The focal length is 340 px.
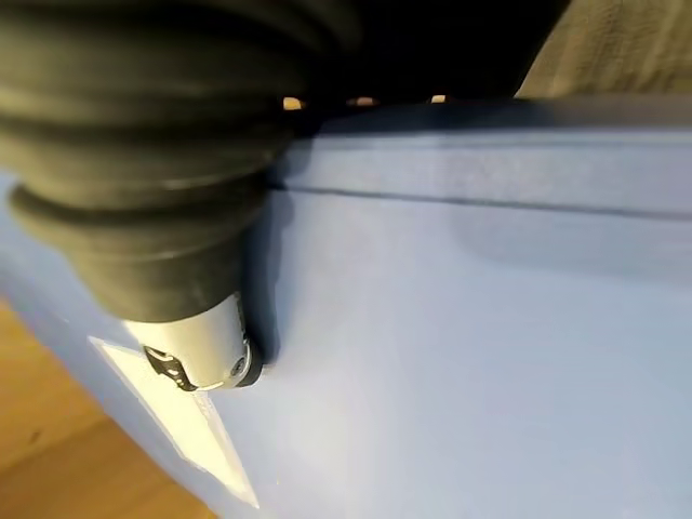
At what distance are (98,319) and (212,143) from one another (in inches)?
8.56

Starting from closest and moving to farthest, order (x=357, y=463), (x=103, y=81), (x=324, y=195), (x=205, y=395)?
1. (x=103, y=81)
2. (x=324, y=195)
3. (x=357, y=463)
4. (x=205, y=395)

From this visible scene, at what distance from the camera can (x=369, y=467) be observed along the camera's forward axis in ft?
0.423

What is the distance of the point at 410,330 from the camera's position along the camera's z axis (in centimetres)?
8.1

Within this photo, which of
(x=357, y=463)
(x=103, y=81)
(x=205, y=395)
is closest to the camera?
(x=103, y=81)

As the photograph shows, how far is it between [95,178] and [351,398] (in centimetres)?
9.0

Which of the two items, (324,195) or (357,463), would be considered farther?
(357,463)

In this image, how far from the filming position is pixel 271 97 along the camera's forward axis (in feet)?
0.227

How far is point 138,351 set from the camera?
222 mm

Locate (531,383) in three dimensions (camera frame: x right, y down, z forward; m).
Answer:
(0.045, 0.023, 0.075)

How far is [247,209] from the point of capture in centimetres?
7.9

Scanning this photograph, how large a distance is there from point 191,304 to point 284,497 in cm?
15.6

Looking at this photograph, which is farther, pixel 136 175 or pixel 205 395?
pixel 205 395

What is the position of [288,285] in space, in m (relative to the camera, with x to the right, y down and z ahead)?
(-0.011, 0.003, 0.093)

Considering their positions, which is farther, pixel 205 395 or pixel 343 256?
pixel 205 395

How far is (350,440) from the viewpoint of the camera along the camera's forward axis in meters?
0.125

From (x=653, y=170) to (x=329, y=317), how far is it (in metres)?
0.070

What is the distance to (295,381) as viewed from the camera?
0.122 m

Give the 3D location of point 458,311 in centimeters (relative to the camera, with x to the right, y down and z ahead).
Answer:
(2.8, 0.8, 7.3)

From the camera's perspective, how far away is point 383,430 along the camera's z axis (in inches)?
4.39

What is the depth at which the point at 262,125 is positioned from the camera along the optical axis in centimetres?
6.9

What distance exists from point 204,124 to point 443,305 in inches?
2.33

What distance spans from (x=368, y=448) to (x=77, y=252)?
10.7 cm
